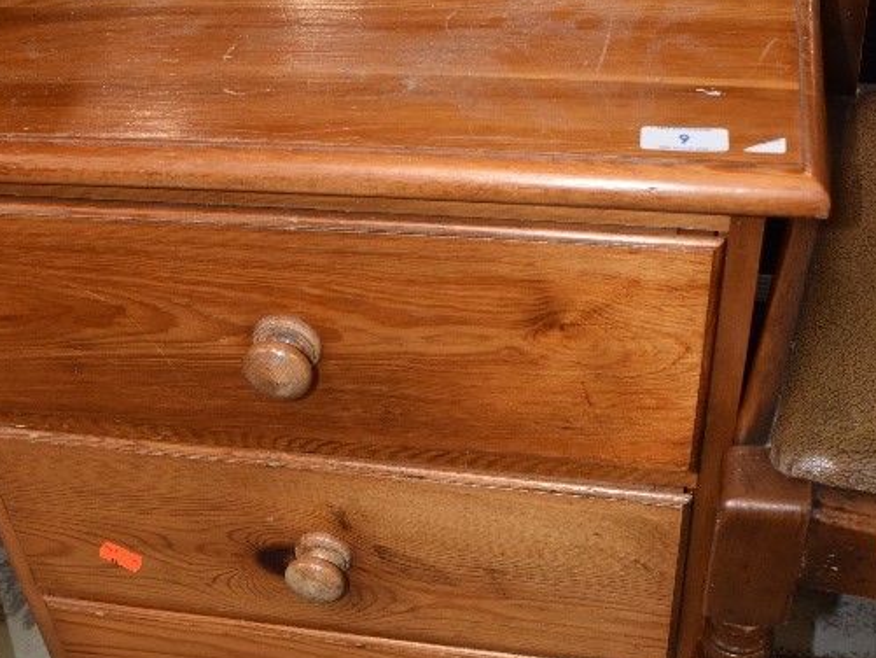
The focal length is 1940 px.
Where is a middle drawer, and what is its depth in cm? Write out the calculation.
Location: (347, 545)
Endpoints: (6, 503), (672, 587)
Apparent size = sqrt((672 - 6)^2 + (587 - 503)^2) = 671 px
Real size ≈ 39.7 cm
Depth = focal length * real size / apparent size = 1940 * 39.7 / 671 = 114.8 cm
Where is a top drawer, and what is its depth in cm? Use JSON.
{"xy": [357, 303], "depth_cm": 102.2}
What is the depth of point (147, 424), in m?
1.116
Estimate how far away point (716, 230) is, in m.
0.958
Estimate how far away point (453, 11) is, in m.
1.050
